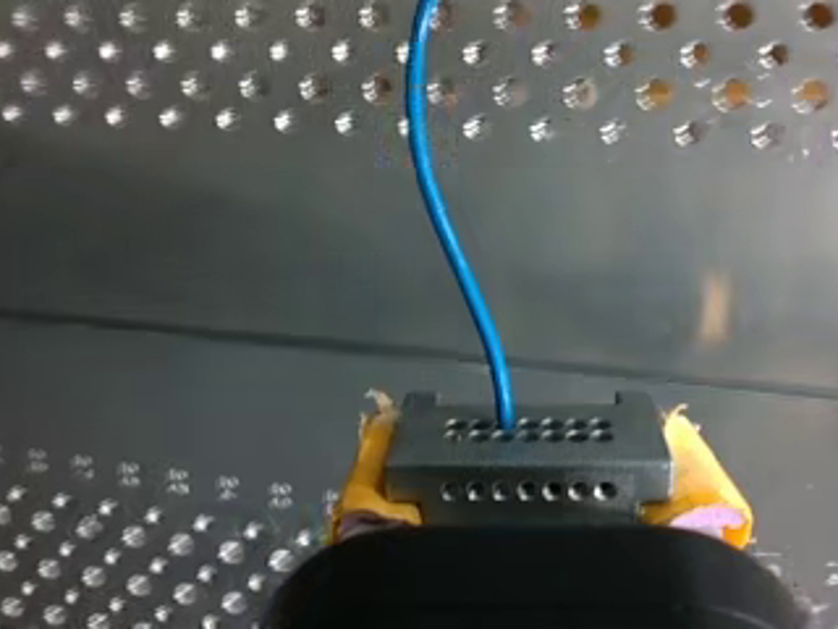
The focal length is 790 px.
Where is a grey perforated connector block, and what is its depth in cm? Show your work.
Location: (566, 470)
Opposite edges: (388, 458), (669, 458)
Apparent span = 669 - 388 = 281 px
Physical span: about 4.0 cm
Depth = focal length * physical span / apparent span = 790 * 4.0 / 281 = 11.2 cm
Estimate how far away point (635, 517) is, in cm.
11.2
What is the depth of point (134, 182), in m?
0.258
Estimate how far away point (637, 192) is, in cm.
22.1
